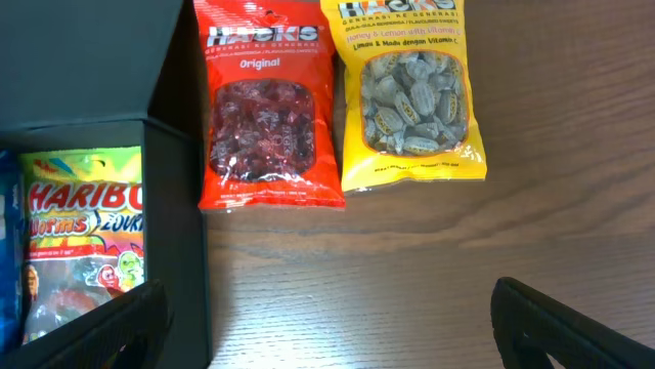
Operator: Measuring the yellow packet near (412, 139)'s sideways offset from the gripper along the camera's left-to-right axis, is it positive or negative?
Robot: Positive.
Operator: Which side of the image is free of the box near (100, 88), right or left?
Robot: Right.
